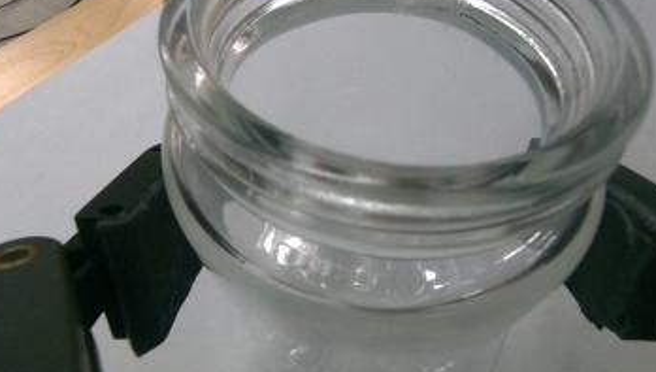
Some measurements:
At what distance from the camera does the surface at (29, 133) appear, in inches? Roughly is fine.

About 9 inches

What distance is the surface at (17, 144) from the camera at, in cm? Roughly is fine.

About 23 centimetres

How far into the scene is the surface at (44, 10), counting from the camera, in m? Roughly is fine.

About 1.34 metres

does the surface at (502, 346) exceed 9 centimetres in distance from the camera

Yes

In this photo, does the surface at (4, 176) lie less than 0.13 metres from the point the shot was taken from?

No

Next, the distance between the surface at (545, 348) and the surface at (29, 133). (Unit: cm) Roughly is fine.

About 28 centimetres

